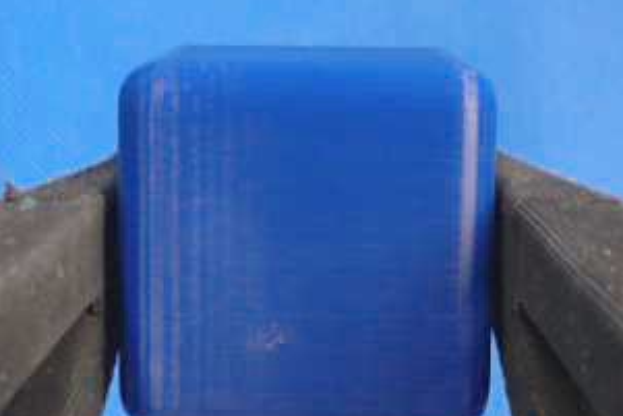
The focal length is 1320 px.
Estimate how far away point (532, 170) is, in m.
0.152
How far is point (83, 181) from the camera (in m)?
0.147
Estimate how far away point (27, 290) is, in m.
0.116
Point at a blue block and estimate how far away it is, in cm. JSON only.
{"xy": [309, 187], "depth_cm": 13.2}
